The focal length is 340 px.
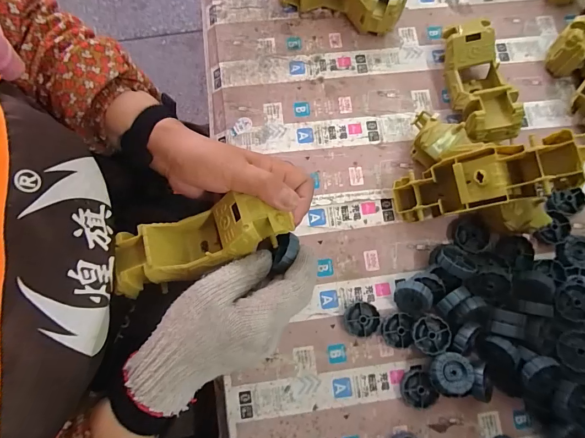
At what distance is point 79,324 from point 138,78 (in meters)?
0.23

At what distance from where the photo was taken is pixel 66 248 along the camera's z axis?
0.861 feet

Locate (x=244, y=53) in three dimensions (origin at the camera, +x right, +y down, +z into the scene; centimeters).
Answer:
(-6.3, -21.8, 44.8)

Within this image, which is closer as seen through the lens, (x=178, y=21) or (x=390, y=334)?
(x=390, y=334)

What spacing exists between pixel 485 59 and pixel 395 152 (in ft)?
0.49

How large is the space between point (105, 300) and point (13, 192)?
103 mm

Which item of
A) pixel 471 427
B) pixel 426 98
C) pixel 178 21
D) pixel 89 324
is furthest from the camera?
pixel 178 21

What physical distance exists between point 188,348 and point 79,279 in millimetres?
104

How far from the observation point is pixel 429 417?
37.0 centimetres

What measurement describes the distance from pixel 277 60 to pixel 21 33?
0.871ft

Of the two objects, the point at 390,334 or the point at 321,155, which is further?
the point at 321,155

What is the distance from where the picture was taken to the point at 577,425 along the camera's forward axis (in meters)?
0.35

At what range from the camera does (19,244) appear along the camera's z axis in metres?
0.23

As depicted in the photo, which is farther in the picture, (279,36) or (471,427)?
(279,36)

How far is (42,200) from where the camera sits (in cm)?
24.6

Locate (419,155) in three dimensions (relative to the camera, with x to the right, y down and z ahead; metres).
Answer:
(0.151, -0.075, 0.405)

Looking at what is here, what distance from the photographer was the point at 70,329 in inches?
9.71

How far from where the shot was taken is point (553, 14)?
465 mm

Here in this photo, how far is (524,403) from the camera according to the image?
0.37 meters

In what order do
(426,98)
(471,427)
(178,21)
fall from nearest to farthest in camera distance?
(471,427) < (426,98) < (178,21)

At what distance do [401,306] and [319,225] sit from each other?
12.7 cm

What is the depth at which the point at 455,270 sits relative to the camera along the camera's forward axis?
1.160ft

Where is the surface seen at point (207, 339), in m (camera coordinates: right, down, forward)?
(-0.062, 0.089, 0.251)
